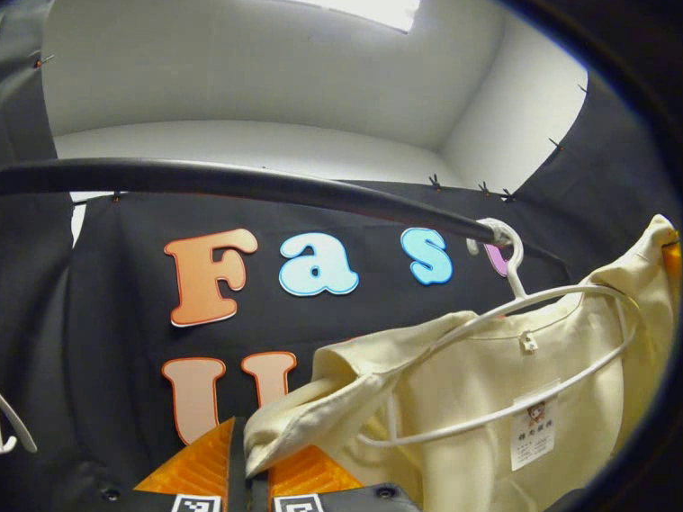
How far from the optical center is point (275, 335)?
2.175ft

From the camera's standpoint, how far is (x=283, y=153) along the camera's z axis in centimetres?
169.1

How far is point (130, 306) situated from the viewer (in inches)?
23.85

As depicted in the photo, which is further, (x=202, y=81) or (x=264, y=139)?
(x=264, y=139)

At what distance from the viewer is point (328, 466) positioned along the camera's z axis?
0.276ft

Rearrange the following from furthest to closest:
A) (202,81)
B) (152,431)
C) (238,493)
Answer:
1. (202,81)
2. (152,431)
3. (238,493)

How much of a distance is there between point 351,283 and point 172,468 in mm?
711

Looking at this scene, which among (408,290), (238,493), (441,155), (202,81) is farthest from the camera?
(441,155)

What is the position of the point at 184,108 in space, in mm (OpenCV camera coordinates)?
(-909, -1141, 1444)

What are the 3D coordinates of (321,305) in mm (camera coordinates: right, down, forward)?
(-48, 143, 727)

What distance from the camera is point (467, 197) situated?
1.176 m

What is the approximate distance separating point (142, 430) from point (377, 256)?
0.827 m

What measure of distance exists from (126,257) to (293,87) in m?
1.657

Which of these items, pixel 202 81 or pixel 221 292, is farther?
pixel 202 81

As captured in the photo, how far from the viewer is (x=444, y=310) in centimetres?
77.8

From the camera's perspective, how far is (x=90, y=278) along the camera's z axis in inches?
23.01

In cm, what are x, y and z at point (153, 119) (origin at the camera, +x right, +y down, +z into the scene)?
(-112.3, -108.9, 140.2)

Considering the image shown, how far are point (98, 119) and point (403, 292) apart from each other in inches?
80.09

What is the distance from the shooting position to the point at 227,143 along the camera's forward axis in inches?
61.49

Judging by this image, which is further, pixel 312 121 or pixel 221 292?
pixel 312 121

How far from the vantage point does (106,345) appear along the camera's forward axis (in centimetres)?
51.6

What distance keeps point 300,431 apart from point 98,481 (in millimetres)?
752

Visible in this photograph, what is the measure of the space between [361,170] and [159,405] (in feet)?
5.952
